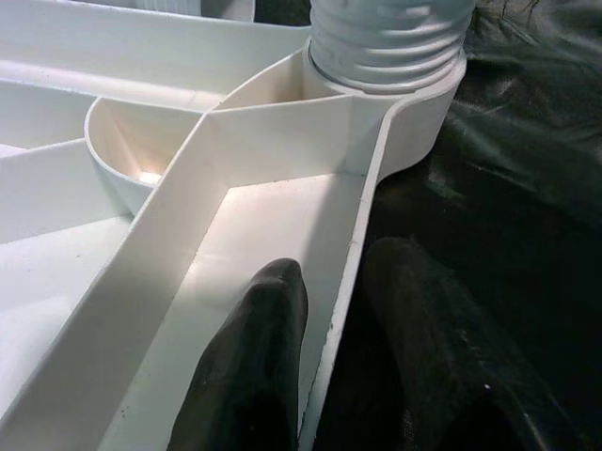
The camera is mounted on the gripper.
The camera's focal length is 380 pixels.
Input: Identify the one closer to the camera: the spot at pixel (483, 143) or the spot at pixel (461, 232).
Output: The spot at pixel (461, 232).
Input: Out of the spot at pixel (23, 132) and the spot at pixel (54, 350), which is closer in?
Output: The spot at pixel (54, 350).
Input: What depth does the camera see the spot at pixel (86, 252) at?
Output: 0.145 m.
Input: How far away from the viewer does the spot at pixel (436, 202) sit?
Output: 0.149 m.
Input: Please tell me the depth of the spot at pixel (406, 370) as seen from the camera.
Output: 0.069 m.
